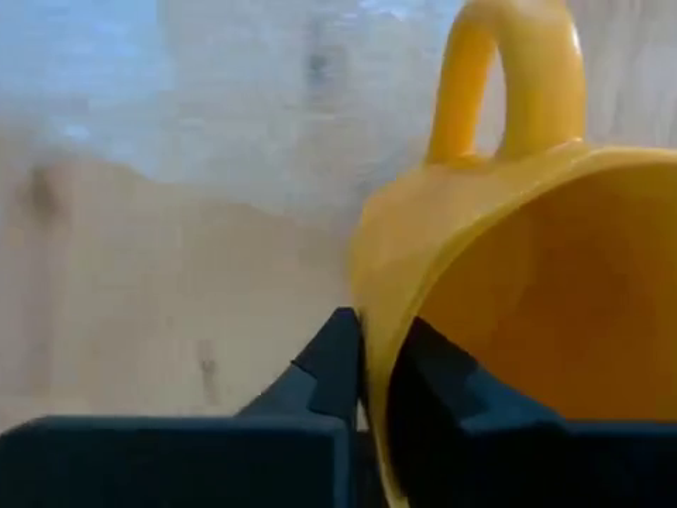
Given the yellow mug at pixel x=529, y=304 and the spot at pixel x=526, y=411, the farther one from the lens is the yellow mug at pixel x=529, y=304.
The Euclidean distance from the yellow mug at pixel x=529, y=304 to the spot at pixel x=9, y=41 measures 19.9 centimeters.
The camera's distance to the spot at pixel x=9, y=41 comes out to 16.0 centimeters.
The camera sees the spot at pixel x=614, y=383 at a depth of 12.1 centimeters.
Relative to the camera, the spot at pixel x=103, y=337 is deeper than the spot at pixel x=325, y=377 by 11.6 centimeters.
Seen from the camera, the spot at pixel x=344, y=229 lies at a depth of 19.0 centimeters.
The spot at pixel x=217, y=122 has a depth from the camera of 17.5 centimeters.
